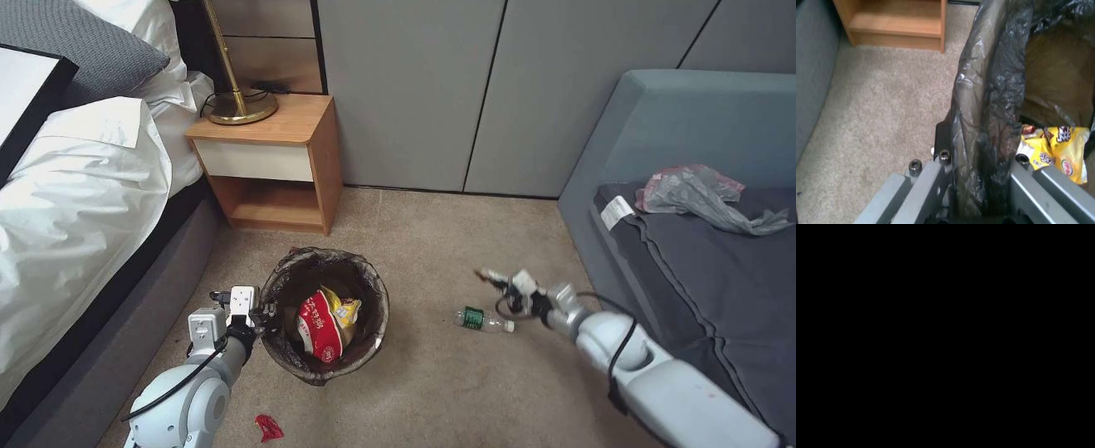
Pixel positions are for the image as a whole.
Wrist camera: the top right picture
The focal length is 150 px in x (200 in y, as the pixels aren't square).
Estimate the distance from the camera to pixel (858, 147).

It's roughly 49.2 centimeters from the lens.

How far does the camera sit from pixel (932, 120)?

Estimated at 54.5 centimeters.

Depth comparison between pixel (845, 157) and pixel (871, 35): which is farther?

That's pixel (871, 35).

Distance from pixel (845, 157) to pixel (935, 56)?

Straight line: 45.6 centimeters.

